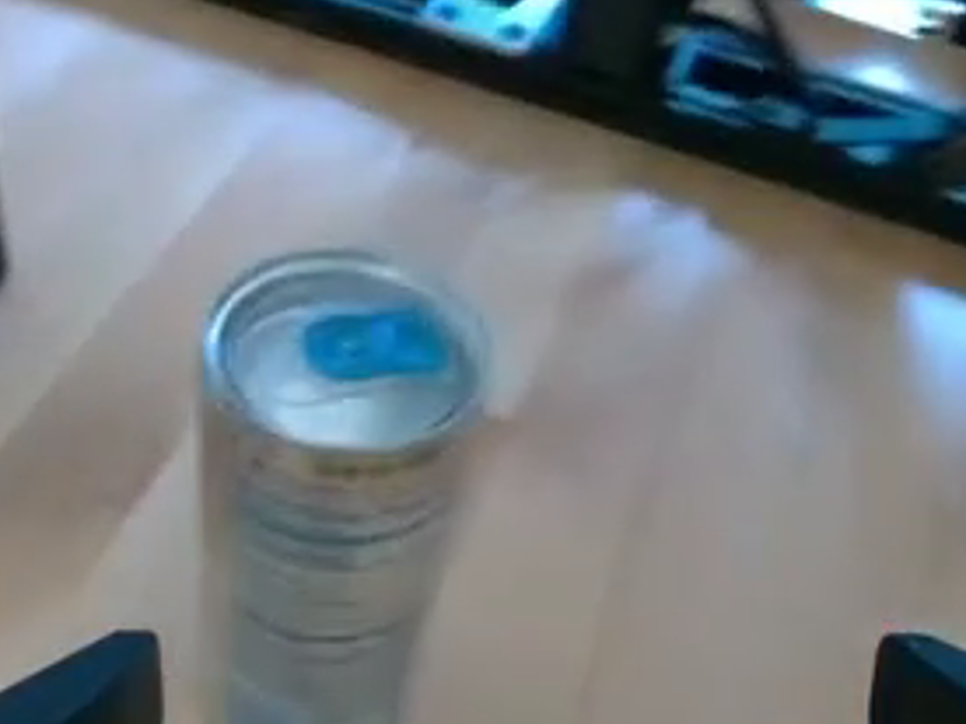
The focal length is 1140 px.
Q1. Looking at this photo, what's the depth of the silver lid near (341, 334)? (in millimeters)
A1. About 203 mm.

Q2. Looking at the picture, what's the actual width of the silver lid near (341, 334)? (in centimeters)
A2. Somewhere near 5.0 cm.

